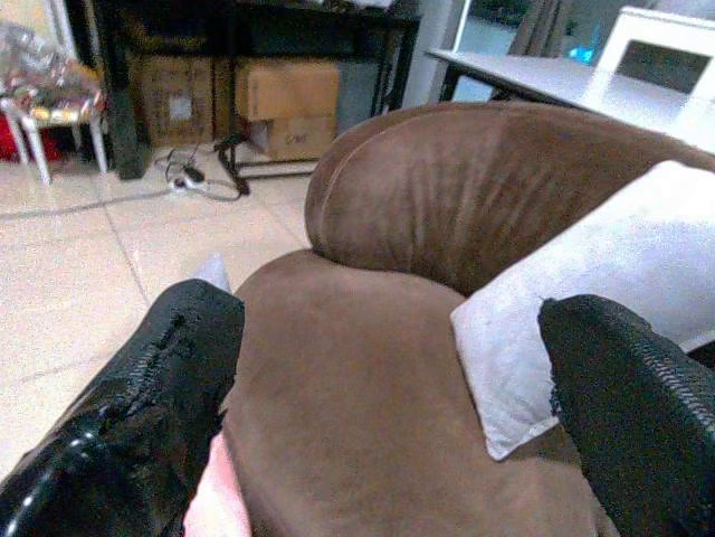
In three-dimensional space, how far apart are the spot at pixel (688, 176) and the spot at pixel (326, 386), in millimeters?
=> 556 mm
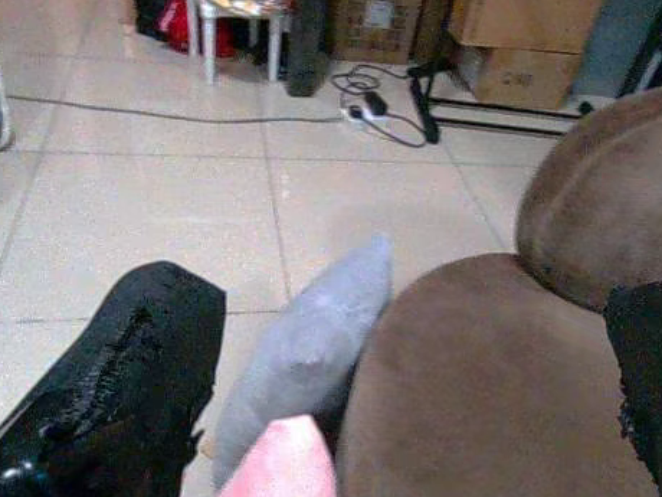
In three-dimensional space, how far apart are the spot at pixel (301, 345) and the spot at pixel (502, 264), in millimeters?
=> 330 mm
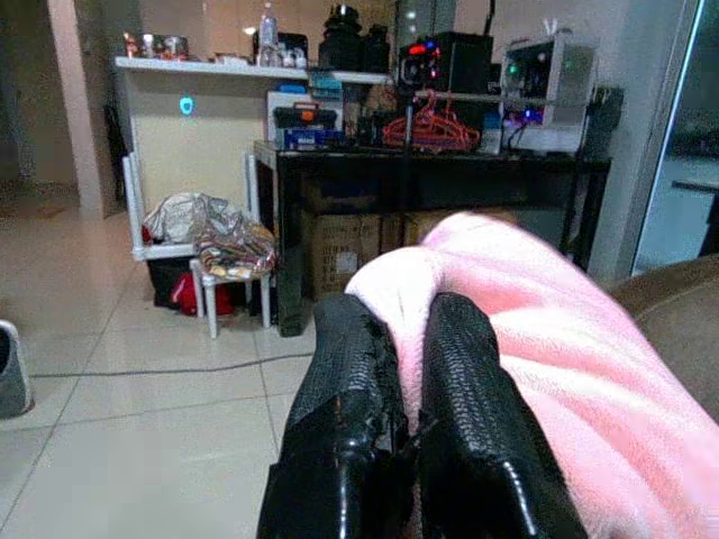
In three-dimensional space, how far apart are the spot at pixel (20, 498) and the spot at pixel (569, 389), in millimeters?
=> 1332 mm
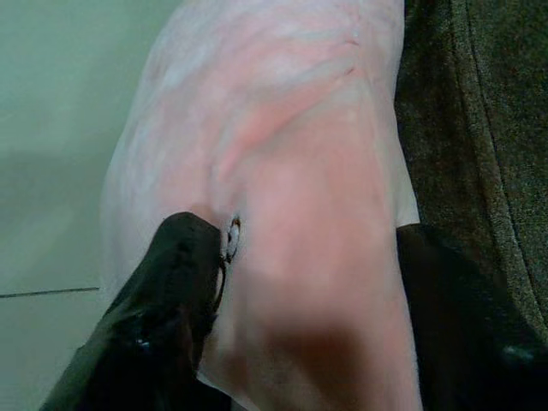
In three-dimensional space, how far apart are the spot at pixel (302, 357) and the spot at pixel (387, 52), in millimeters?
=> 113 mm
